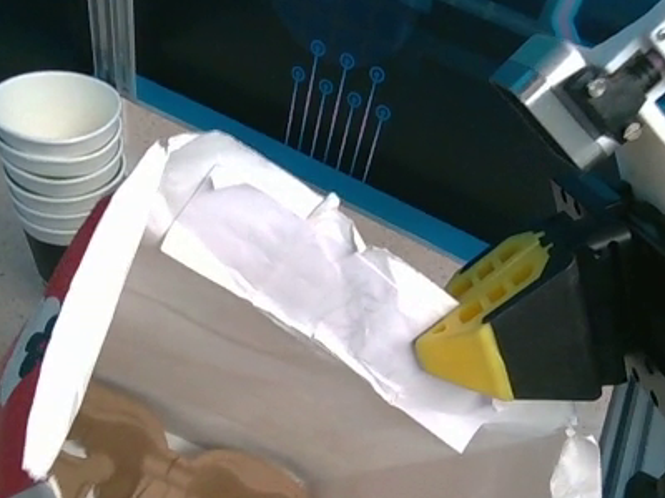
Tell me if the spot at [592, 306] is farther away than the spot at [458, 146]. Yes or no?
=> no
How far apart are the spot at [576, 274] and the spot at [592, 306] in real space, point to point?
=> 17 millimeters
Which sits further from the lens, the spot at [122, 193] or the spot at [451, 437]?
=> the spot at [451, 437]
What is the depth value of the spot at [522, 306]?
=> 224 millimeters
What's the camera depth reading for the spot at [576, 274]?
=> 221 millimeters
